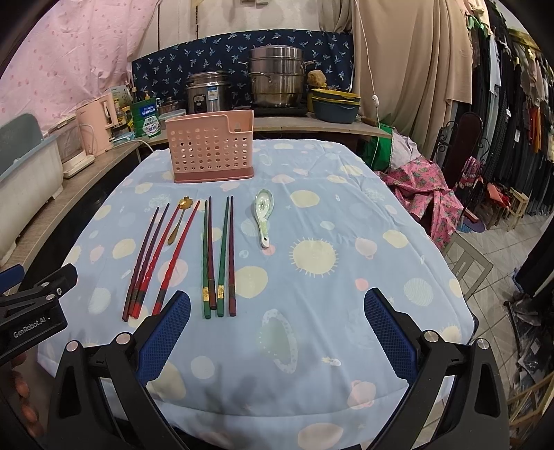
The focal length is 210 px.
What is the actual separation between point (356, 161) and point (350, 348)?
0.52 metres

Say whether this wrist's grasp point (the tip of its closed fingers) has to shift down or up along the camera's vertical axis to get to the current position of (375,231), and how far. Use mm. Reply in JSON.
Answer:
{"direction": "up", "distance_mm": 39}

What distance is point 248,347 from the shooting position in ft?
0.64

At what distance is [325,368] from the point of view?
0.582 ft

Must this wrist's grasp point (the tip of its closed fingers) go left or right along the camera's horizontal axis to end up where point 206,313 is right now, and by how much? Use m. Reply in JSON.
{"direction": "left", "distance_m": 0.081}

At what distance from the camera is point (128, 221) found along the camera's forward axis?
13.43 inches

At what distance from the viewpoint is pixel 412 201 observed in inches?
31.66

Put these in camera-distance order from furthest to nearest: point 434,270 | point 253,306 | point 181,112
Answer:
1. point 181,112
2. point 434,270
3. point 253,306

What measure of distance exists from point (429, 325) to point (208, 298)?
0.27 metres

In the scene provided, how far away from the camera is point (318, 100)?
81.3cm

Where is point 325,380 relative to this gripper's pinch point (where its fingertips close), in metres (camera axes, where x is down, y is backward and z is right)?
(0.106, -0.039, 0.044)

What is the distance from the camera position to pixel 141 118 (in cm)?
68.3

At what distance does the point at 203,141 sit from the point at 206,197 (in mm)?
118

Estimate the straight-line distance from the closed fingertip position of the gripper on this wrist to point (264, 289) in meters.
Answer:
0.13

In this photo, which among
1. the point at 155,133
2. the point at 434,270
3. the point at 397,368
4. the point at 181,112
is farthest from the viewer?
the point at 181,112

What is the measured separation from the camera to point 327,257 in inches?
11.37

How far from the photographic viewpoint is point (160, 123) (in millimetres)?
831

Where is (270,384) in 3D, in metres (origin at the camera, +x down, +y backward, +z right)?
(0.143, -0.166, -0.007)

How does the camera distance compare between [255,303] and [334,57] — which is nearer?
[255,303]

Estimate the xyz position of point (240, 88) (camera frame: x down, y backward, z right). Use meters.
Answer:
(-0.906, -1.117, -0.241)

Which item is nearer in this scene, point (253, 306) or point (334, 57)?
point (253, 306)

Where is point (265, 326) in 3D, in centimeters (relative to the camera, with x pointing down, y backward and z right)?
(10.0, -21.4, -1.4)

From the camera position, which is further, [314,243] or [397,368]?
[314,243]

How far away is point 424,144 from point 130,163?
1606 millimetres

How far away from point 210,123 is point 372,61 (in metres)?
1.15

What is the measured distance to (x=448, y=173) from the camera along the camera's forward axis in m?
0.88

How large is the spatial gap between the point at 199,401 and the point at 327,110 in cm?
101.3
